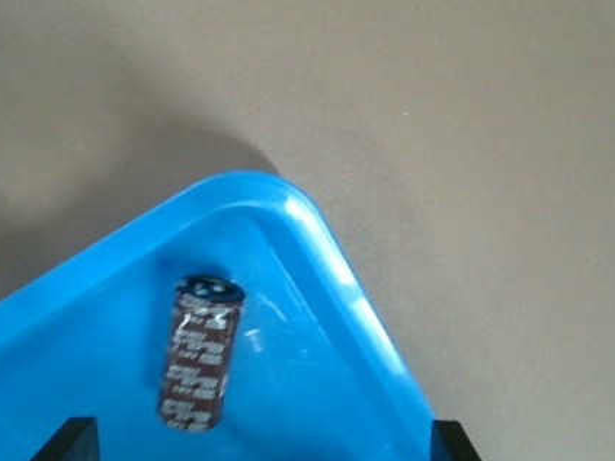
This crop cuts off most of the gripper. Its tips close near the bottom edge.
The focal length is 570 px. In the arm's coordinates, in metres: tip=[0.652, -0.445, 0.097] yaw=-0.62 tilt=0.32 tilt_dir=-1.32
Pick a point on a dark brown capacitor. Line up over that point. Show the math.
Dark brown capacitor: at (198, 355)
Where the gripper would land: (231, 343)
Error right in the image ≈ -0.013 m
Error up in the image ≈ -0.003 m
Image right, in the arm's axes = (cos(yaw), sin(yaw)) = (cos(-0.62), sin(-0.62)) = (0.814, -0.581)
Image up, in the arm's axes = (-sin(yaw), cos(yaw)) = (0.581, 0.814)
Move = error right × image right + error up × image up = -0.013 × (0.814, -0.581) + (-0.003) × (0.581, 0.814) = (-0.012, 0.005) m
Goal = tip + move = (0.652, -0.445) + (-0.012, 0.005) = (0.640, -0.440) m
Length of the move = √((-0.012)² + 0.005²) = 0.013 m
Lined up before moving (within 0.02 m)? 0.013 < 0.02, so yes
